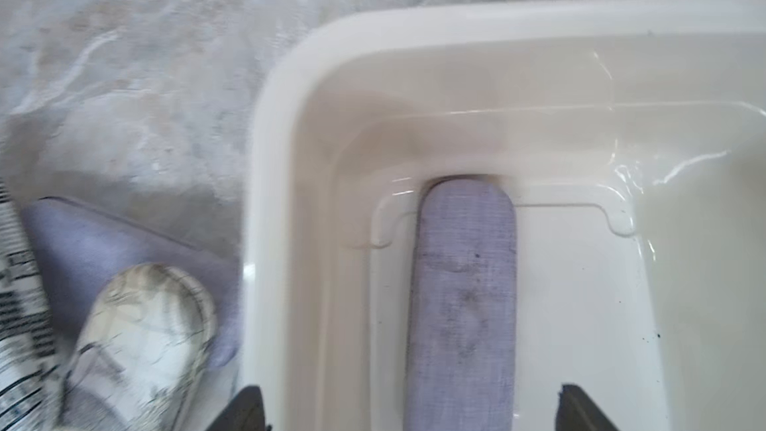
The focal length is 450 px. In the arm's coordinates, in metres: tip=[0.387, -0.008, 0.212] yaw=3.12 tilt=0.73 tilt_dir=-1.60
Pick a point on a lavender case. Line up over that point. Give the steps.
Lavender case: at (462, 329)
Going straight down, the gripper lands at: (405, 325)
Offset right in the picture ≈ 0.032 m
Offset up in the picture ≈ -0.001 m
Picture right, in the arm's axes = (cos(yaw), sin(yaw)) = (cos(3.12), sin(3.12)) = (-1.000, 0.022)
Picture up, in the arm's axes = (-sin(yaw), cos(yaw)) = (-0.022, -1.000)
Move = offset right * picture right + offset up * picture up = 0.032 * (-1.000, 0.022) + (-0.001) * (-0.022, -1.000) = (-0.032, 0.002) m
Target = tip + move = (0.387, -0.008) + (-0.032, 0.002) = (0.355, -0.006) m
Distance to move = sqrt((-0.032)^2 + 0.002^2) = 0.032 m
Lined up before moving (within 0.02 m)? 0.032 >= 0.02, so no
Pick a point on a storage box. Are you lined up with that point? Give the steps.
Storage box: at (614, 12)
Going straight down, the gripper lands at: (405, 325)
Offset right in the picture ≈ 0.068 m
Offset up in the picture ≈ 0.103 m
Picture right, in the arm's axes = (cos(yaw), sin(yaw)) = (cos(3.12), sin(3.12)) = (-1.000, 0.022)
Picture up, in the arm's axes = (-sin(yaw), cos(yaw)) = (-0.022, -1.000)
Move = offset right * picture right + offset up * picture up = 0.068 * (-1.000, 0.022) + 0.103 * (-0.022, -1.000) = (-0.070, -0.102) m
Target = tip + move = (0.387, -0.008) + (-0.070, -0.102) = (0.317, -0.110) m
Distance to move = sqrt((-0.070)^2 + (-0.102)^2) = 0.124 m
Lined up (within 0.02 m)? 0.124 >= 0.02, so no
